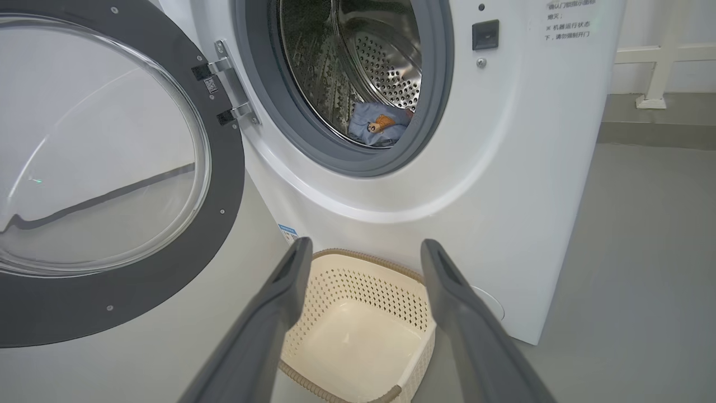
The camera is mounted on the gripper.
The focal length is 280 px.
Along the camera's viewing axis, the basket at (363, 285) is 53.6 cm out.
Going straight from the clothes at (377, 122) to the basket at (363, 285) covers 30.8 cm.
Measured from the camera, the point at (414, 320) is 47.9 cm away.
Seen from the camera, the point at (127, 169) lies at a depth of 39.3 cm.
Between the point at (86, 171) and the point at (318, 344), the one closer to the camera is the point at (86, 171).
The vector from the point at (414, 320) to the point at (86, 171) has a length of 54.7 cm.
